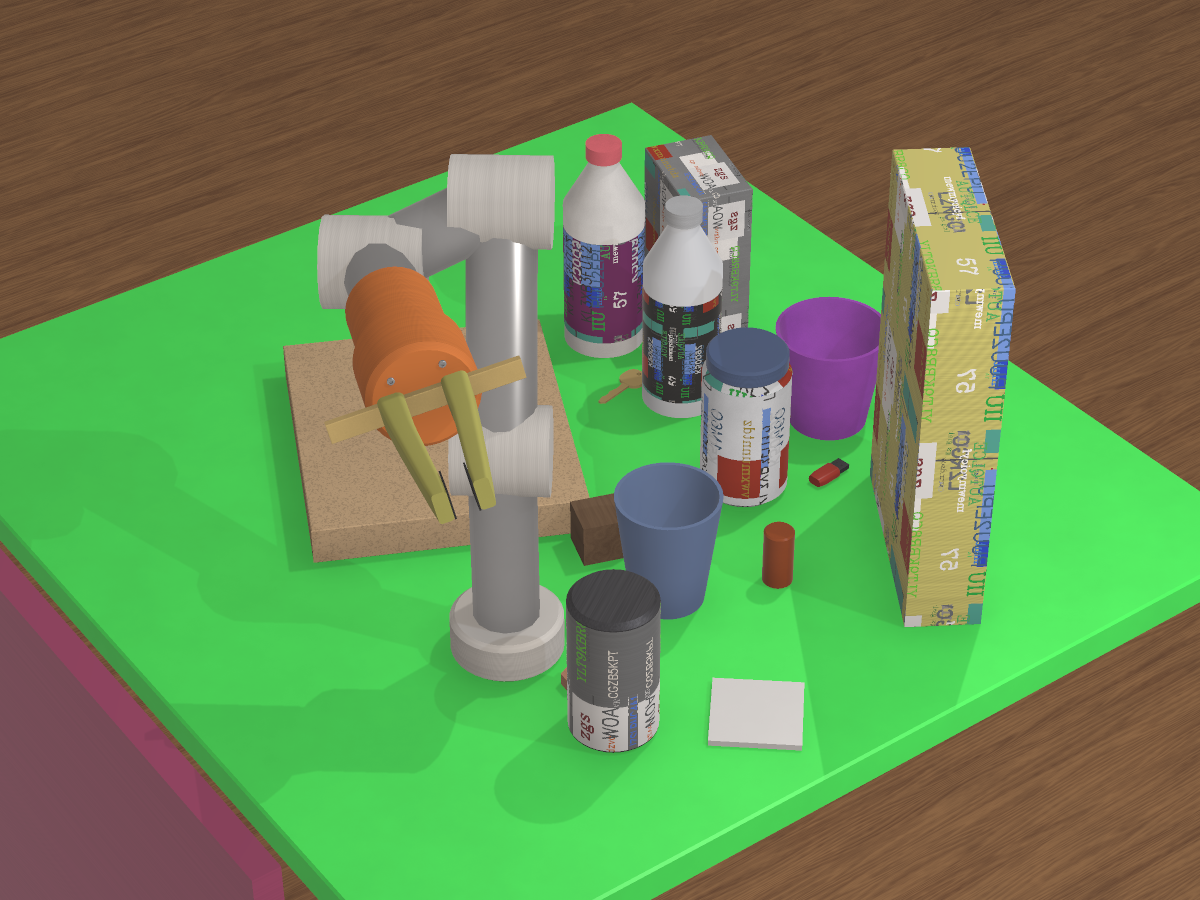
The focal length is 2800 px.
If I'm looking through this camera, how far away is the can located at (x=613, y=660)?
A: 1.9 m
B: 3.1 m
A
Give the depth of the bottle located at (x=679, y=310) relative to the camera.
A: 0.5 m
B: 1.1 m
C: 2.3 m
C
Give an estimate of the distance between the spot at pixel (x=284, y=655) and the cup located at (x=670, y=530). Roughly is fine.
0.3 m
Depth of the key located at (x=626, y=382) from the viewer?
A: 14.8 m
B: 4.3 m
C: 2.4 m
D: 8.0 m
C
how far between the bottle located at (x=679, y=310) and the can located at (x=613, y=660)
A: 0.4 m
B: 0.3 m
A
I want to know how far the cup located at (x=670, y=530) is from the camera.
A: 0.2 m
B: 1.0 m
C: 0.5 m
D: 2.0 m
D
